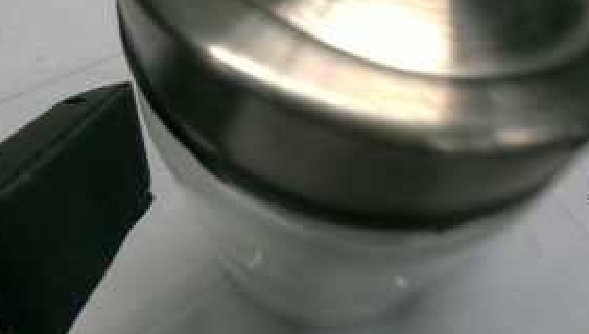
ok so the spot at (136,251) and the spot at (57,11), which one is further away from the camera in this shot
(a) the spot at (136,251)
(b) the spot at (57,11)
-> b
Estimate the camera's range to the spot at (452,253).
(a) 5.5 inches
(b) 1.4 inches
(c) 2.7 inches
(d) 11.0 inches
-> a
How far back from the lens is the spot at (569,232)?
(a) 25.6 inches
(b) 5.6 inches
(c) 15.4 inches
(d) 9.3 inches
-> b
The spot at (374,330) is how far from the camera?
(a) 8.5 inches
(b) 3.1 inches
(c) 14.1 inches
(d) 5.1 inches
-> d
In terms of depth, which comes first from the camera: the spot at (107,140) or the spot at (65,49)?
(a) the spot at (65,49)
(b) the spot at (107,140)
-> b
